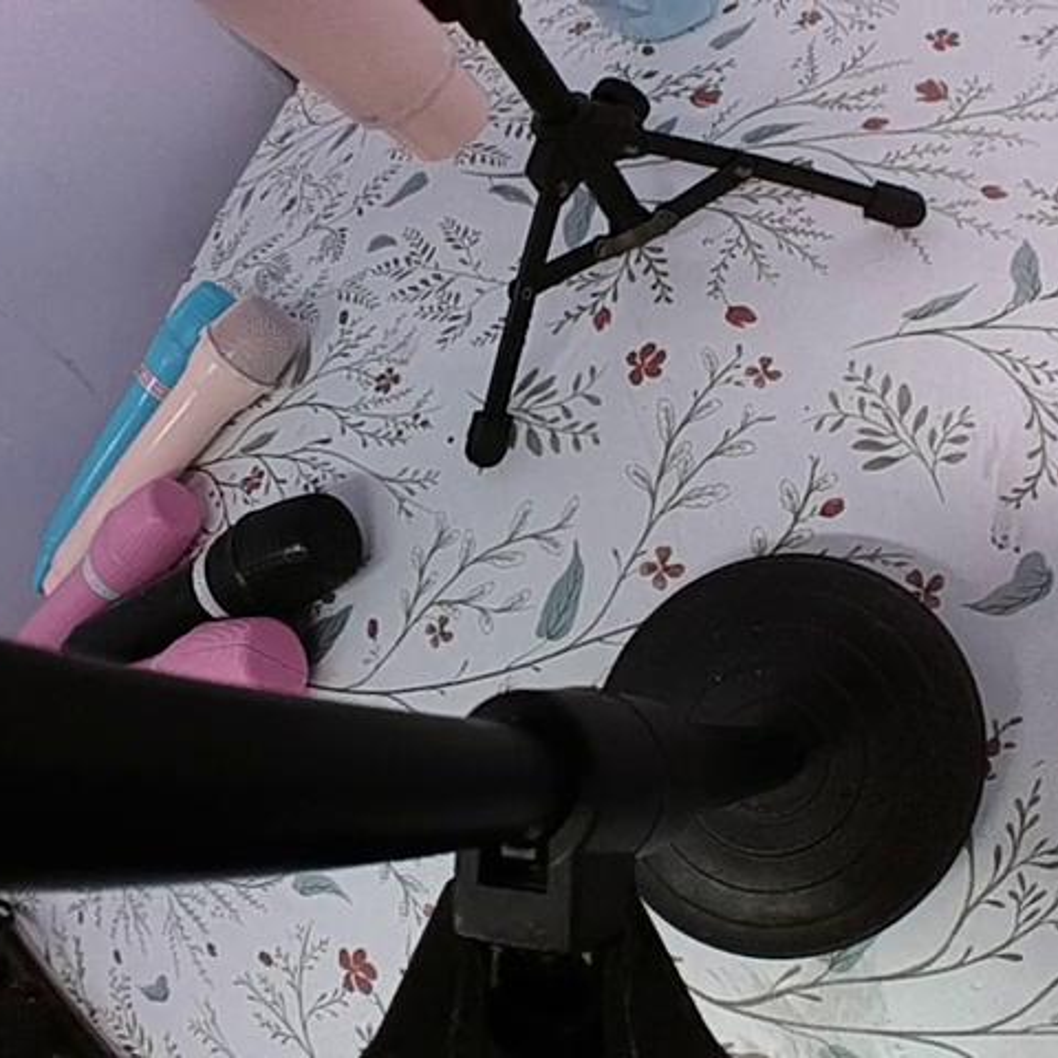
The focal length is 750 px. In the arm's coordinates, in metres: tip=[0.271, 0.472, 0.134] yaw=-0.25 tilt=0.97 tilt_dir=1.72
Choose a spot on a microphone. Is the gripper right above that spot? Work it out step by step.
Microphone: pixel (296, 549)
Spot straight below the gripper: (541, 908)
Offset right in the image ≈ -0.148 m
Offset up in the image ≈ 0.114 m
Image right, in the arm's axes = (cos(yaw), sin(yaw)) = (cos(-0.25), sin(-0.25)) = (0.969, -0.247)
Image up, in the arm's axes = (-sin(yaw), cos(yaw)) = (0.247, 0.969)
Move = offset right · image right + offset up · image up = -0.148 · (0.969, -0.247) + 0.114 · (0.247, 0.969) = (-0.115, 0.147) m
New position = tip + move = (0.271, 0.472) + (-0.115, 0.147) = (0.156, 0.619) m
Length of the move = √((-0.115)² + 0.147²) = 0.187 m
Lined up (within 0.02 m)? 0.187 ≥ 0.02, so no
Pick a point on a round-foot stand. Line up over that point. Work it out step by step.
Round-foot stand: pixel (805, 644)
Spot straight below the gripper: (541, 908)
Offset right in the image ≈ 0.023 m
Offset up in the image ≈ 0.057 m
Image right, in the arm's axes = (cos(yaw), sin(yaw)) = (cos(-0.25), sin(-0.25)) = (0.969, -0.247)
Image up, in the arm's axes = (-sin(yaw), cos(yaw)) = (0.247, 0.969)
Move = offset right · image right + offset up · image up = 0.023 · (0.969, -0.247) + 0.057 · (0.247, 0.969) = (0.036, 0.050) m
New position = tip + move = (0.271, 0.472) + (0.036, 0.050) = (0.307, 0.522) m
Length of the move = √(0.036² + 0.050²) = 0.062 m
Lined up before moving (within 0.02 m)? 0.062 ≥ 0.02, so no
